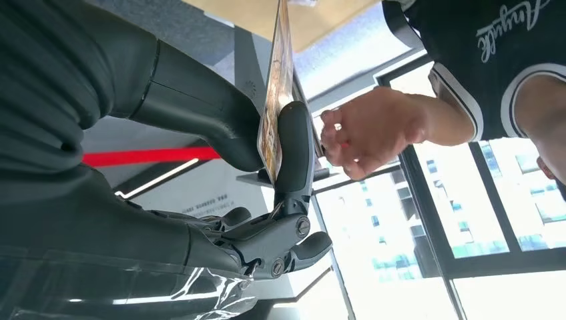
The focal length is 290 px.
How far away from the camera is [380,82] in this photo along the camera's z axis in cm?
330.6
